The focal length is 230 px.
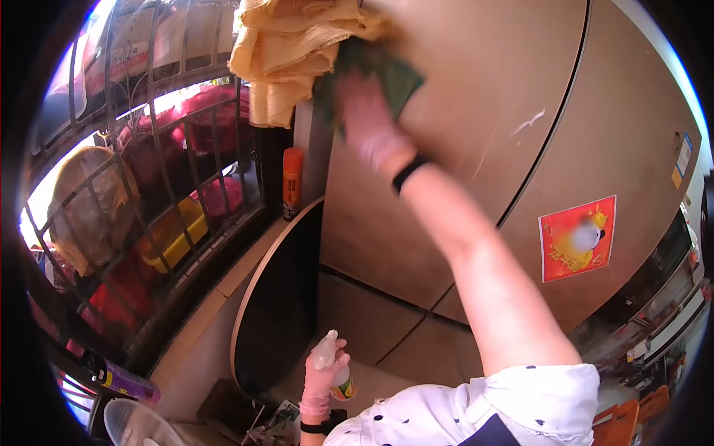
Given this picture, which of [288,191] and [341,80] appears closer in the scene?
[341,80]

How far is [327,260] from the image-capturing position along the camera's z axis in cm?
68.1

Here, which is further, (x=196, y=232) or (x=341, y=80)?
(x=196, y=232)

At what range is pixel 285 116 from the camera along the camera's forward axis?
0.329m

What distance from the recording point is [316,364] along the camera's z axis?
373 mm

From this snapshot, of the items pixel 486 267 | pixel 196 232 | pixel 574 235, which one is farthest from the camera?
pixel 196 232

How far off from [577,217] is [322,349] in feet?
1.923

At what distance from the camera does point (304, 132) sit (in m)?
0.689

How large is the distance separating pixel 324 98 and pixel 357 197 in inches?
9.47

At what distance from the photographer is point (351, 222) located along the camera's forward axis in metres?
0.593

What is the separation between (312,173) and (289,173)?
96mm

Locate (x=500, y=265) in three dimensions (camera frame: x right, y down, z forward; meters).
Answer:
(0.144, 0.043, 0.223)

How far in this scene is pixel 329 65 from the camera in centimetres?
25.3

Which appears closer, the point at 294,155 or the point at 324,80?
the point at 324,80

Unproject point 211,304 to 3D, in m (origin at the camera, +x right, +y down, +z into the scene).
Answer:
(-0.448, 0.221, 0.506)

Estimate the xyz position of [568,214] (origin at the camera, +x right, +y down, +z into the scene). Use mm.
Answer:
(406, -24, 338)

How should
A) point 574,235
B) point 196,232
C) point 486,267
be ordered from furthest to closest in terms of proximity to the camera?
point 196,232 > point 574,235 > point 486,267

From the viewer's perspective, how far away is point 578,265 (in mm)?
382

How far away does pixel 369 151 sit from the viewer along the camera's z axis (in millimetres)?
347

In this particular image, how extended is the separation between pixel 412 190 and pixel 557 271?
445 millimetres

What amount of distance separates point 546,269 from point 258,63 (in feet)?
2.310

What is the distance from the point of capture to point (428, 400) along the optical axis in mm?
221

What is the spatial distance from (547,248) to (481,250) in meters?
0.306
